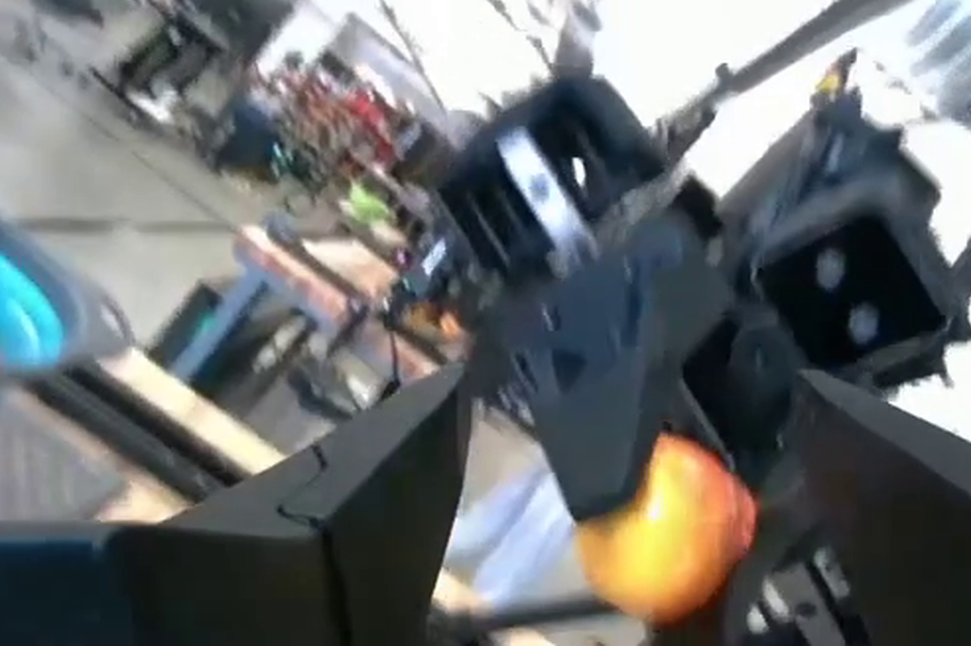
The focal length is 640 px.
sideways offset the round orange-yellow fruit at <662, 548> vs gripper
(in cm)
right by 0.5 cm
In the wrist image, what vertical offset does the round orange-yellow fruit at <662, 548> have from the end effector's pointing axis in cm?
down by 2.3 cm
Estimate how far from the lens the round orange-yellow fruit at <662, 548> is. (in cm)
11.0 cm
